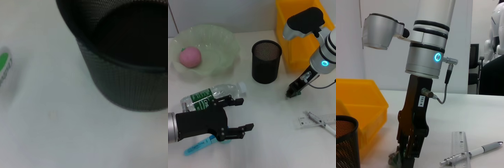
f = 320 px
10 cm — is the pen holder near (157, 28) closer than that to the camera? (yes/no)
no
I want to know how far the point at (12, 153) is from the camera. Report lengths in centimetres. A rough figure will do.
Approximately 22 cm.
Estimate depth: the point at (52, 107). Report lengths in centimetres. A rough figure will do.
About 22 cm from the camera.
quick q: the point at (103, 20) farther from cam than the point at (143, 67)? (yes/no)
yes
